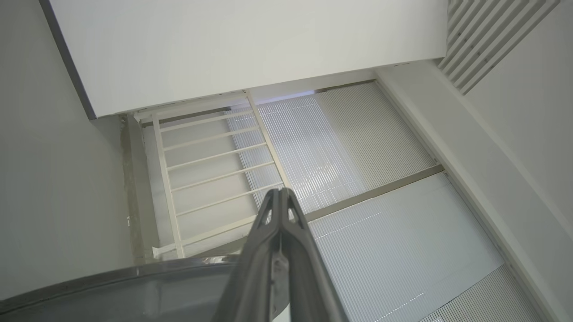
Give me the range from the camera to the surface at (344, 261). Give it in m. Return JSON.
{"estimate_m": 1.308}
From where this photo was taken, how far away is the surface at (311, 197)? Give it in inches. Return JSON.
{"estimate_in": 58.0}
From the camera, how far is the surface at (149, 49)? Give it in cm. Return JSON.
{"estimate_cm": 109.6}
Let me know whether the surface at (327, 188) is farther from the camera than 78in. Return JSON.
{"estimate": false}
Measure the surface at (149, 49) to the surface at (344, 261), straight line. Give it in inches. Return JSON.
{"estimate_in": 63.2}
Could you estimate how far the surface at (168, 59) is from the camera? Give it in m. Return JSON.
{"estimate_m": 1.138}
